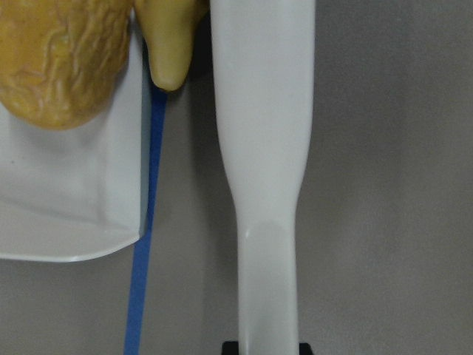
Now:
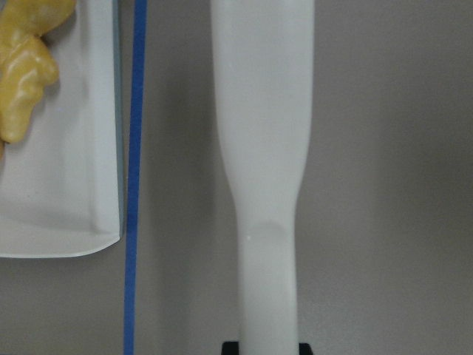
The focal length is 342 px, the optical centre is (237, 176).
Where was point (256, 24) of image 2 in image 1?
moved
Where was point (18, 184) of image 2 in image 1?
out of view
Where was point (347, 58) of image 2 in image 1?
out of view
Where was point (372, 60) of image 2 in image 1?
out of view
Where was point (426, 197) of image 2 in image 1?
out of view
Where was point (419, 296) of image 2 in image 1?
out of view
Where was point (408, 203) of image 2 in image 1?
out of view
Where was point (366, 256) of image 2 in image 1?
out of view
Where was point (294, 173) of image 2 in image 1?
moved
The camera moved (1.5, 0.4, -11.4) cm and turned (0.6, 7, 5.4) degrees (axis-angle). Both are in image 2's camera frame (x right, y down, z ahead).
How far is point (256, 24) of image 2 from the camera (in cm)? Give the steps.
In image 1: it moved, so can't triangulate
Depth by eye: about 12.3 cm
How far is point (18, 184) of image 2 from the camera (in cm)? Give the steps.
In image 1: out of view, so can't triangulate
Depth by eye: about 30.1 cm
